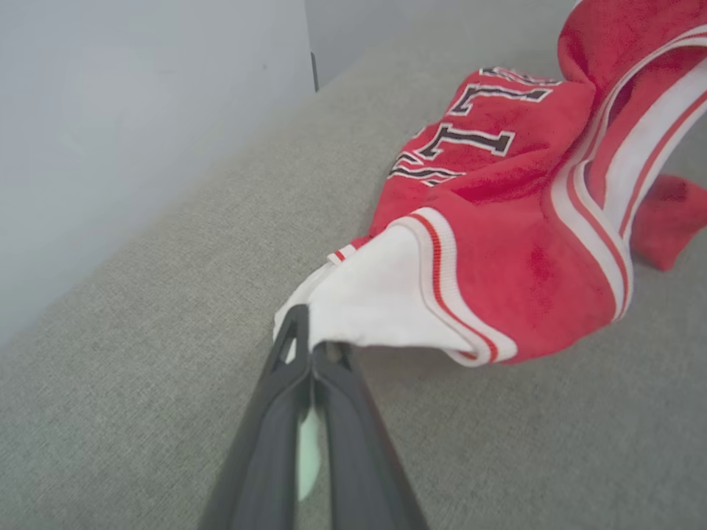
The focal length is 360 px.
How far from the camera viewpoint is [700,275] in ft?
0.821

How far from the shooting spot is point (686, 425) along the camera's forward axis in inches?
7.92

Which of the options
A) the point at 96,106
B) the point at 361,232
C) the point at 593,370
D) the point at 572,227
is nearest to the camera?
the point at 572,227

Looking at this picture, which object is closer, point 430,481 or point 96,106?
point 430,481

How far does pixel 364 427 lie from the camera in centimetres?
6.4

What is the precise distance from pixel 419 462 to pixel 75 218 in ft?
1.333

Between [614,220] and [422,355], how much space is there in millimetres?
114

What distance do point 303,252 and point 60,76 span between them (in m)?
0.291

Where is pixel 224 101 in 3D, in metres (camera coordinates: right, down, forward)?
(-0.175, -0.222, 0.468)

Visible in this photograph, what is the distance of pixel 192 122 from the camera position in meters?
0.439

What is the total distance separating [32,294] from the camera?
1.152 ft

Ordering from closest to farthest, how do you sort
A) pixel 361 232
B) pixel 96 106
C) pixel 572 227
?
1. pixel 572 227
2. pixel 361 232
3. pixel 96 106

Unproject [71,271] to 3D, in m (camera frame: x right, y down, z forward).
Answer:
(-0.320, 0.008, 0.377)

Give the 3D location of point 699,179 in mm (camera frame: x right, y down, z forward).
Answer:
(273, -67, 298)

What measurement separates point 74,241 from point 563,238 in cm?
45.0

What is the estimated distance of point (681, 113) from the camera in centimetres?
18.0

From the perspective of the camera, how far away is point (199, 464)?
7.22 inches

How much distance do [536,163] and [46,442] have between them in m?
0.319

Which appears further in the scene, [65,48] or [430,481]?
[65,48]

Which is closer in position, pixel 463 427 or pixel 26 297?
pixel 463 427

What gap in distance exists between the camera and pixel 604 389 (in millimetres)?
207

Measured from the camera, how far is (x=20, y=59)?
0.880 ft

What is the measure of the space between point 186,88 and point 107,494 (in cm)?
41.9
